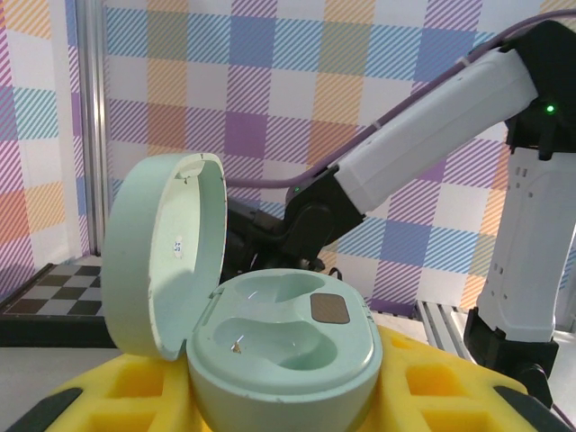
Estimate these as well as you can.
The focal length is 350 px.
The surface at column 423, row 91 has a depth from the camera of 32.5 cm.
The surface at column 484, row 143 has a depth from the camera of 64.1 cm.
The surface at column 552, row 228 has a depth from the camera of 32.6 cm.
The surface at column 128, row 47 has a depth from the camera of 72.2 cm.
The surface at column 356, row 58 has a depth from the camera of 65.1 cm.
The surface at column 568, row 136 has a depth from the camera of 29.5 cm.
